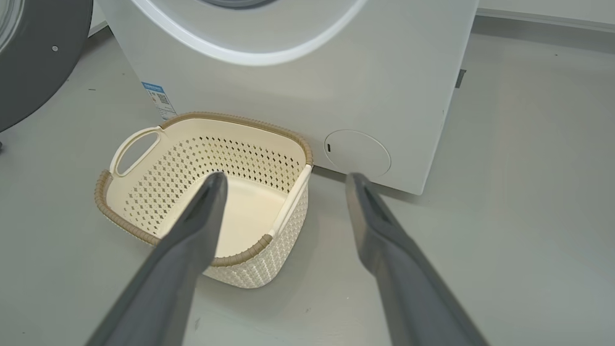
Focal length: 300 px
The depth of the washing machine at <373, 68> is 37.8 cm.
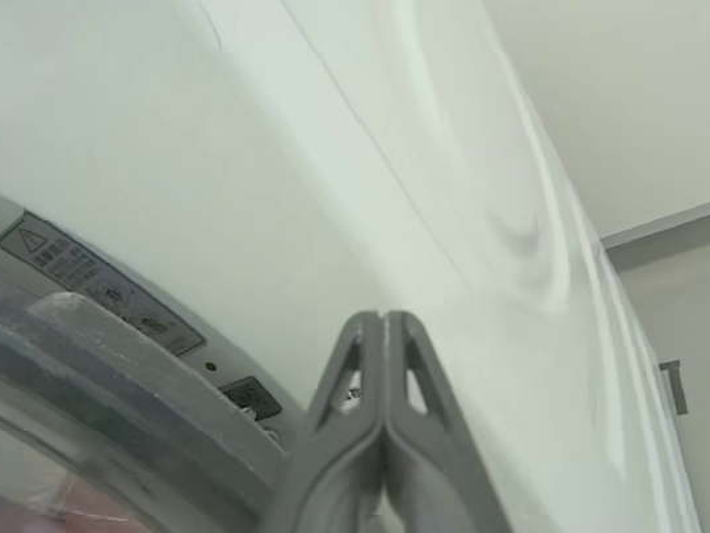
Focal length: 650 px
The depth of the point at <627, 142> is 75.3 cm.
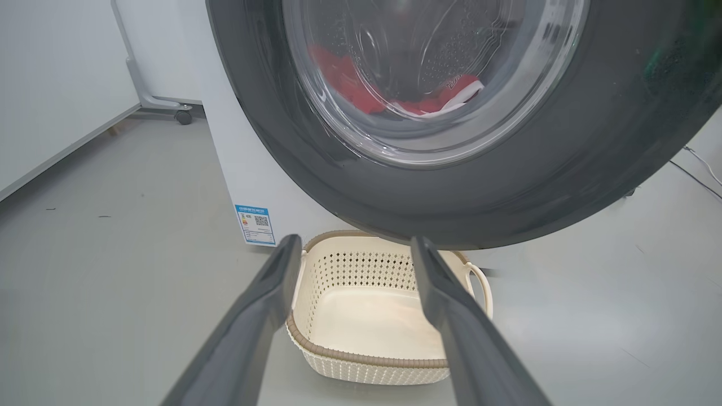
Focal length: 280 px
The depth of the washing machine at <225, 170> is 47.5 cm.
